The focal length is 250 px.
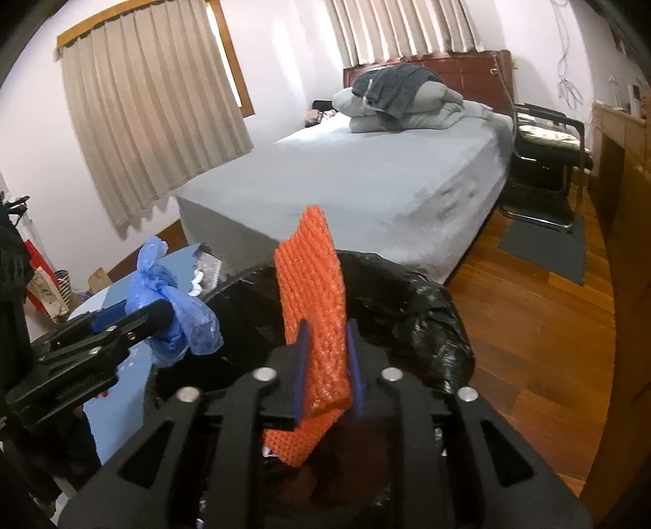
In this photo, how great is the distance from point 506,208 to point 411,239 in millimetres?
1059

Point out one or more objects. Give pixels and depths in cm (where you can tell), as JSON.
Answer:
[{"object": "black-lined trash bin", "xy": [427, 301], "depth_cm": 20.9}, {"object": "orange foam net", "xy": [312, 293]}]

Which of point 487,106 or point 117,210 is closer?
point 487,106

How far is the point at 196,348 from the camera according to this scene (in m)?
0.150

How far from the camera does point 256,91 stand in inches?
81.76

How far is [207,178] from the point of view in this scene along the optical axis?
138.1 centimetres

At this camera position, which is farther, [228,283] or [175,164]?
[175,164]

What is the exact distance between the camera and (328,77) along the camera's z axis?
231.7 centimetres

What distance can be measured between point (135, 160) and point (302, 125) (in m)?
1.916

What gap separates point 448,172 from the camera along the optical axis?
2.135 feet

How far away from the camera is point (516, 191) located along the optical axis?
1.234 metres

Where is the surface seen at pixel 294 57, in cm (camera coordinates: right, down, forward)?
(-38.8, -247.9, 215.9)

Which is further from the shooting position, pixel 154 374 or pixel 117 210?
pixel 117 210

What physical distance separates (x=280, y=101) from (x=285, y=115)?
0.188 meters

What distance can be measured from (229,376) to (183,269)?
0.841 feet

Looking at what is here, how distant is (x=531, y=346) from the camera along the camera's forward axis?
57.5 cm

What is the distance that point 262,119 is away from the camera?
226.0cm

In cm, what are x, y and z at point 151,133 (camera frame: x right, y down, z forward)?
(-150.1, -113.8, 149.9)
